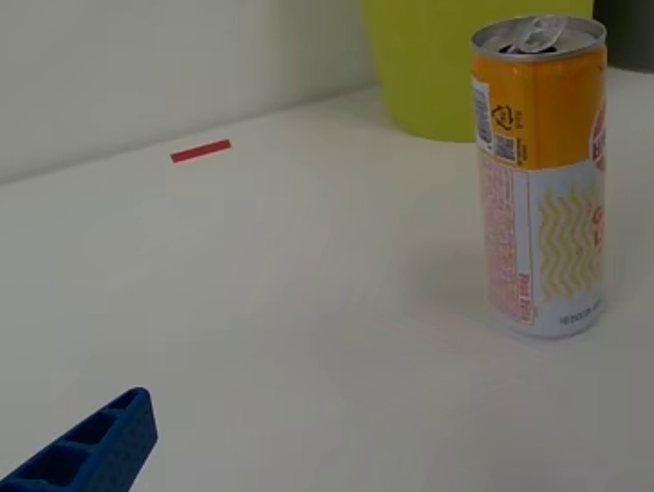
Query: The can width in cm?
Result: 5.1 cm.
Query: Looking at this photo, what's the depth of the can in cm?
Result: 26.1 cm.
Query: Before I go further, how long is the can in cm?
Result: 13.7 cm.
